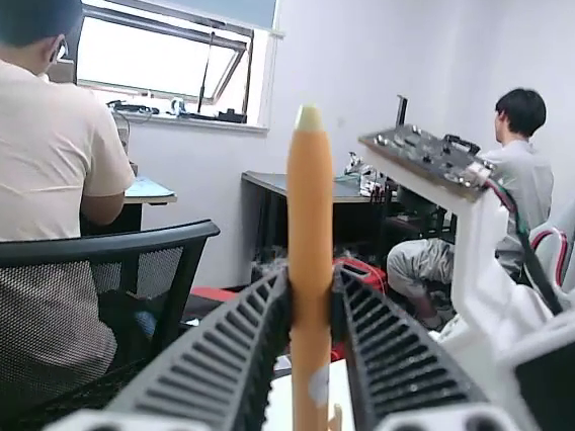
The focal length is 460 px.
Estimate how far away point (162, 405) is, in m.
0.08
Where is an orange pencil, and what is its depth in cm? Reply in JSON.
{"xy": [309, 158], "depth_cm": 11.7}
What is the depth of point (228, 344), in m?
0.09
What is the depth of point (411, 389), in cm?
8.6
